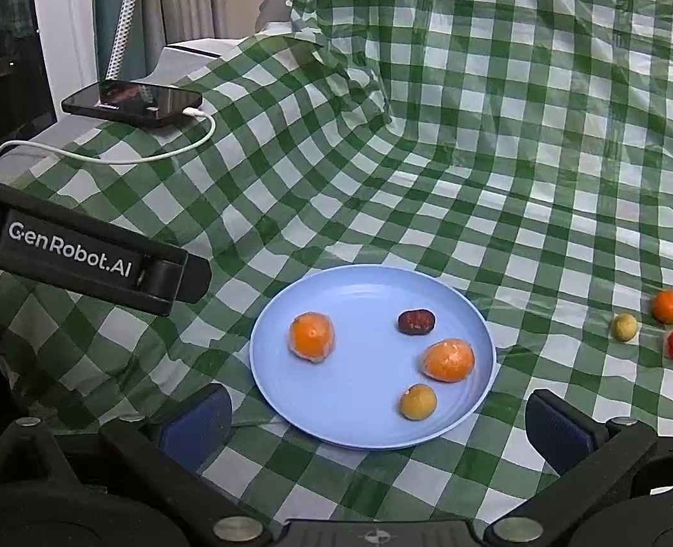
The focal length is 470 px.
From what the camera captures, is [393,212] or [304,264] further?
[393,212]

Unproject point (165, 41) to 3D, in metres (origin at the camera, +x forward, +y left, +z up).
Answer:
(0.896, 0.381, 0.500)

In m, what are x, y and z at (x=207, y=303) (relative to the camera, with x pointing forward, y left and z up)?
(0.428, 0.120, -0.028)

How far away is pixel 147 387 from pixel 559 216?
1.652 feet

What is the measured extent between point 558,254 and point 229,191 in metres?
0.37

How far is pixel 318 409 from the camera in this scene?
351 mm

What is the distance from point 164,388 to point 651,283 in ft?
1.65

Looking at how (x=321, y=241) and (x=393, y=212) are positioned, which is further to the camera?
(x=393, y=212)

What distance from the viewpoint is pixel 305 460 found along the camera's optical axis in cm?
32.1

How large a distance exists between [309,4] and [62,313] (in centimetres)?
62.8

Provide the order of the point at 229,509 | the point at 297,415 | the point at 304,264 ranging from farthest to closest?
the point at 304,264 → the point at 297,415 → the point at 229,509

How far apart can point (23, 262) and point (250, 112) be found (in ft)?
1.48

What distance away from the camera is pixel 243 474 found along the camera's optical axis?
1.024ft

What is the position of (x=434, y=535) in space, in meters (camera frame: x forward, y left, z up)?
(0.055, -0.012, -0.035)

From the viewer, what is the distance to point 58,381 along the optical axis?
0.30 m

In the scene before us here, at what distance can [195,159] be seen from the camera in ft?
1.48

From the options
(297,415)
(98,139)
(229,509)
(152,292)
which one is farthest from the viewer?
(98,139)

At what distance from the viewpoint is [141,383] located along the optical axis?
0.34 metres

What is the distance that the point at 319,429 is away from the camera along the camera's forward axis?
336 mm

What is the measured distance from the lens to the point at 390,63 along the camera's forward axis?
67.0cm

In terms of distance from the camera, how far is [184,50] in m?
0.55

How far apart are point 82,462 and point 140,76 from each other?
97.6 cm
